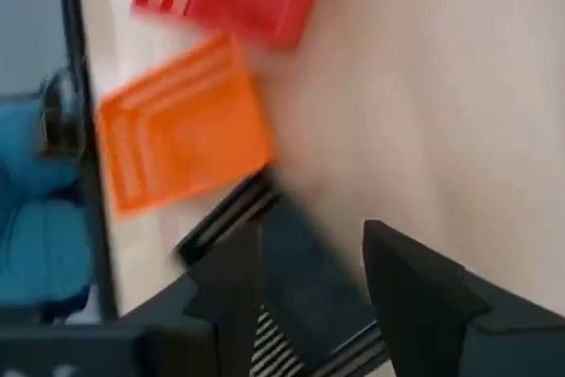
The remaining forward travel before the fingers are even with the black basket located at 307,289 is 17.7 centimeters.
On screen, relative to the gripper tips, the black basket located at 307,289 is lower.
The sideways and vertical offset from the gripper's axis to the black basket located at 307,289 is 0.9 centimeters to the right and 14.8 centimeters down.
